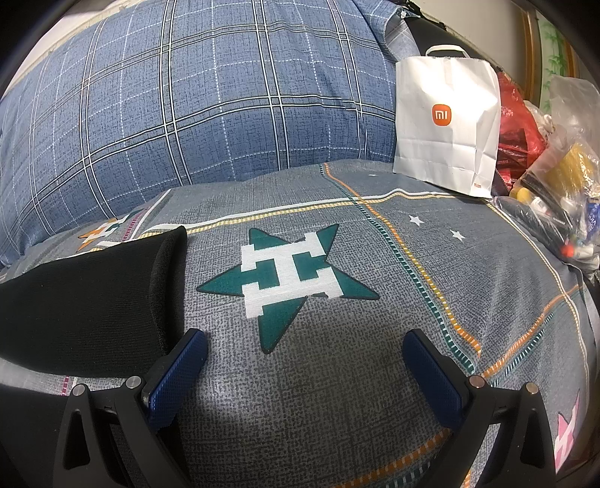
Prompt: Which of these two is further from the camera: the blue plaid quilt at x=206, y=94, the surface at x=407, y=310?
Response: blue plaid quilt at x=206, y=94

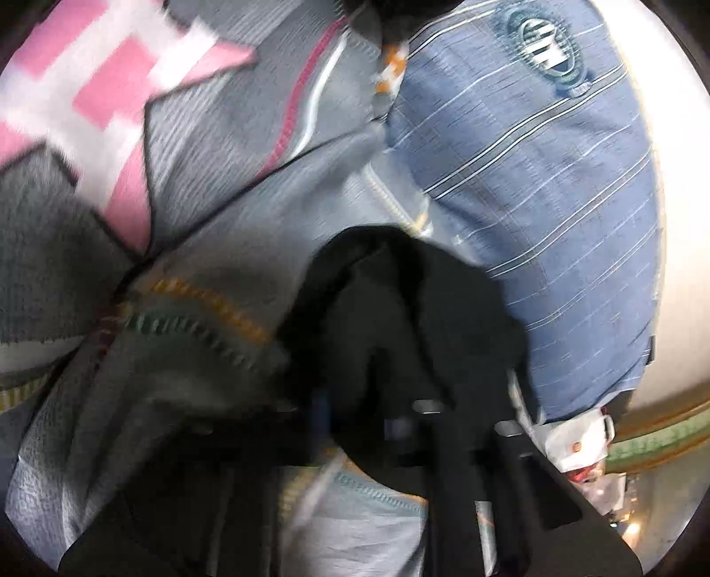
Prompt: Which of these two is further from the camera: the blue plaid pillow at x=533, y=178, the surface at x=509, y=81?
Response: blue plaid pillow at x=533, y=178

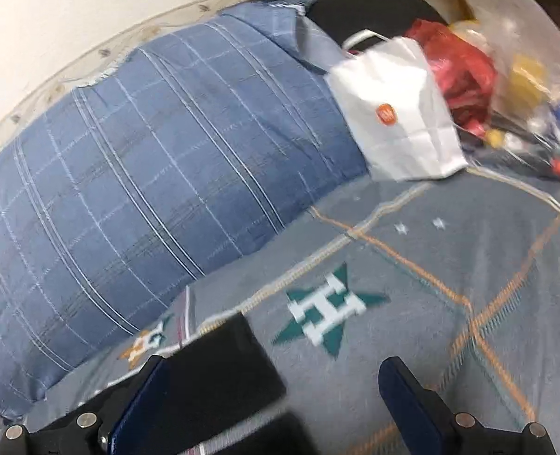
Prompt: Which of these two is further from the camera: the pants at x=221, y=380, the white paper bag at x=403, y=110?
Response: white paper bag

